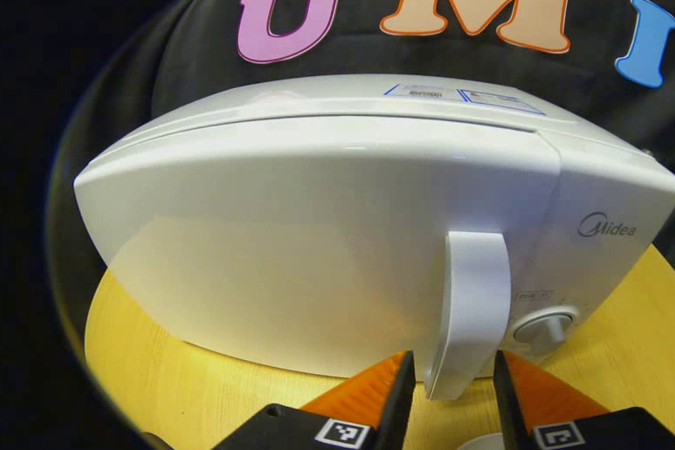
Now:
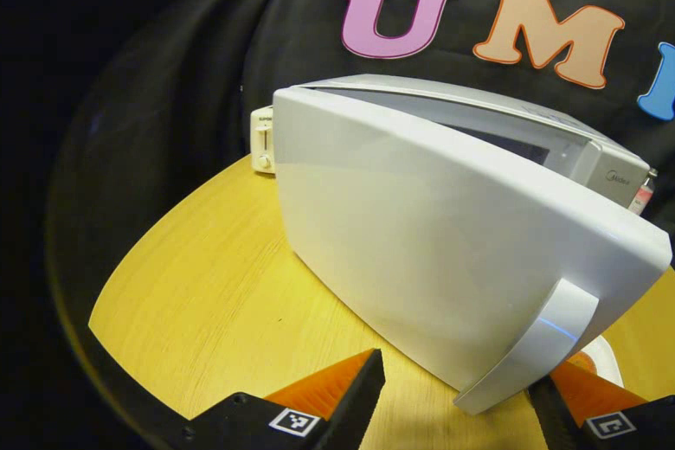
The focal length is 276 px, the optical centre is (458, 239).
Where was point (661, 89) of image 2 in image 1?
[643, 50]
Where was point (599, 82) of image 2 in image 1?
[560, 45]
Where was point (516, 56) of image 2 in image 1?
[439, 24]
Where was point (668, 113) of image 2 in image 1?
[655, 79]
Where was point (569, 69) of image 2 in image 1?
[517, 31]
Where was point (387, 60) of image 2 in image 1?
[285, 61]
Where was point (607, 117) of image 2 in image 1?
[579, 88]
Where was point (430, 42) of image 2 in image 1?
[329, 29]
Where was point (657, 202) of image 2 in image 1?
hidden
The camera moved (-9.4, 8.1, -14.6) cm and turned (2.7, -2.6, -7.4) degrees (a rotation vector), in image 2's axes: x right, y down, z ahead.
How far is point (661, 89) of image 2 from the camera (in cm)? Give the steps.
Match in image 1: (643, 50)
Lens distortion: too large to triangulate
Depth ≈ 47.4 cm
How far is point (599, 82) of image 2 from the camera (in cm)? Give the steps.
Match in image 1: (560, 45)
Lens distortion: too large to triangulate
Depth ≈ 50.0 cm
